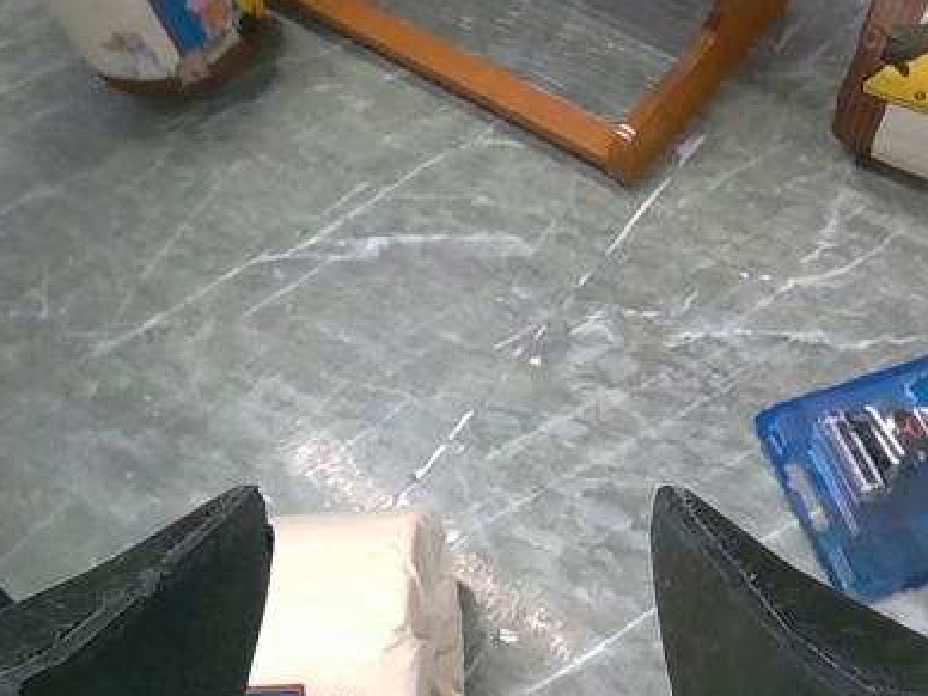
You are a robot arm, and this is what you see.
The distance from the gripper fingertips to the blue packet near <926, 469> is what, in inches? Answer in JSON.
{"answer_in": 13.8}
